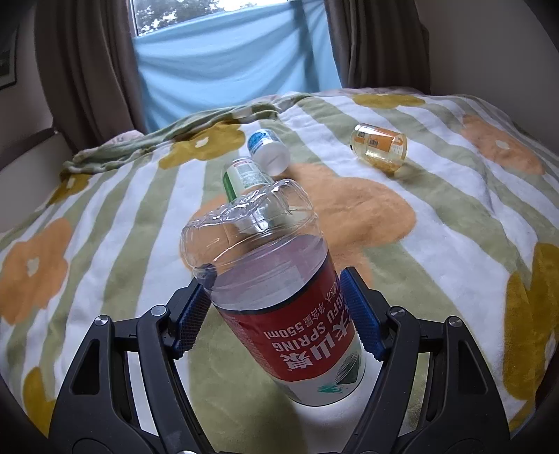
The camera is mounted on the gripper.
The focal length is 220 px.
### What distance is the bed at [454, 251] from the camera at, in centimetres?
17.1 cm

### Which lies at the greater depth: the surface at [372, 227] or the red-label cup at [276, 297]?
the surface at [372, 227]

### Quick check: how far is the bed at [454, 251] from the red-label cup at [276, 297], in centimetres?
21.0 cm

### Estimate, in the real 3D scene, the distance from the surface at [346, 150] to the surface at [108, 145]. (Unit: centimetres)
82.5 cm

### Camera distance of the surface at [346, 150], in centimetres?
38.4 cm

